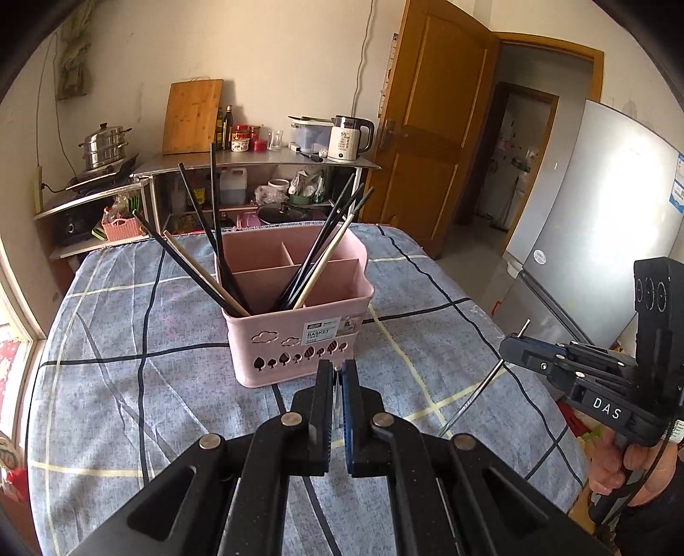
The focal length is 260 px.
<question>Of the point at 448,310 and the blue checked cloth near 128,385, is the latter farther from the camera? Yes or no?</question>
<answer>no</answer>
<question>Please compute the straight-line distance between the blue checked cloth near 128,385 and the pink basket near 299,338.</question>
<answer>roughly 223 millimeters</answer>
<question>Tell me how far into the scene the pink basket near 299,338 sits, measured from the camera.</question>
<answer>roughly 256 millimeters</answer>
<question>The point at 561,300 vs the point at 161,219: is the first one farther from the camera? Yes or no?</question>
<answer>no</answer>
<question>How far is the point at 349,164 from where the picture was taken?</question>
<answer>roughly 1136 millimeters</answer>
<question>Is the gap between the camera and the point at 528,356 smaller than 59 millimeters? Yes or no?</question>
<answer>no</answer>
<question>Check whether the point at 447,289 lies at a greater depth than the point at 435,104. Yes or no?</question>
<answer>no</answer>
